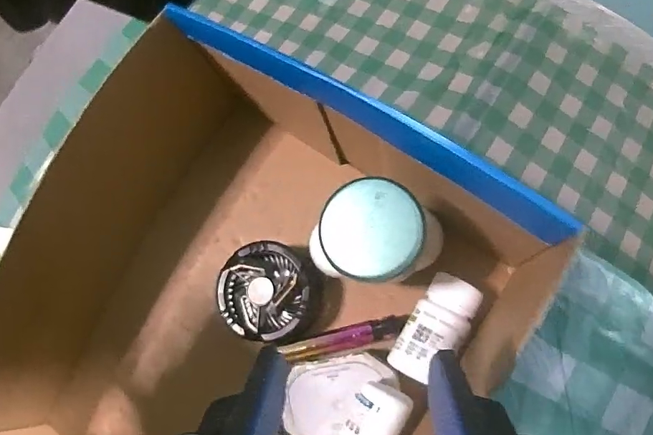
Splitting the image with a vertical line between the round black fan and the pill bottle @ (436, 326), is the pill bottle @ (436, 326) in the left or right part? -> right
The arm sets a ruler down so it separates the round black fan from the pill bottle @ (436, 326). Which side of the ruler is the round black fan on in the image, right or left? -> left
